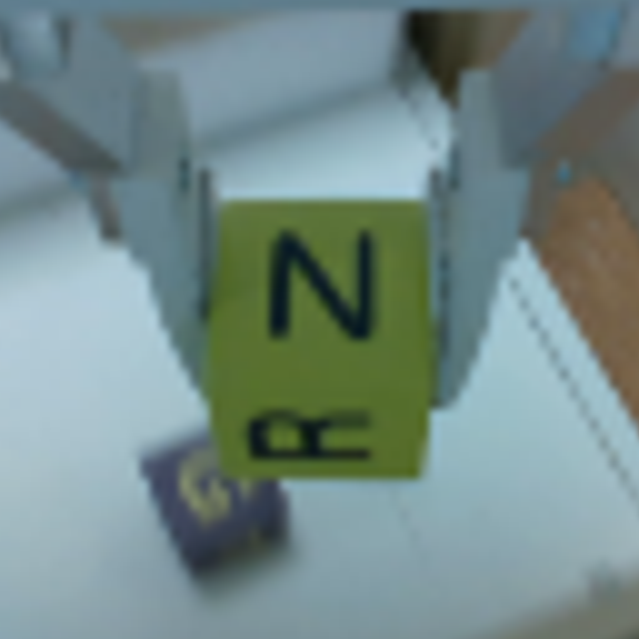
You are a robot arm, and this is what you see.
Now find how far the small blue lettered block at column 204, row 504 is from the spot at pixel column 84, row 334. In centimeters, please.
Roughly 8.6 centimeters.
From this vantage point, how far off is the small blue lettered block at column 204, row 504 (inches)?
Roughly 11.7 inches.
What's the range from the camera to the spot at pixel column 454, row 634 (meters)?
Roughly 0.307 meters.
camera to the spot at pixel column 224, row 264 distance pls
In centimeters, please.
Roughly 17.2 centimeters.
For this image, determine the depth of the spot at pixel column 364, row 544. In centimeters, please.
Roughly 32.2 centimeters.
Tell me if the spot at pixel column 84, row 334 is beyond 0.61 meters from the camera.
Nope.
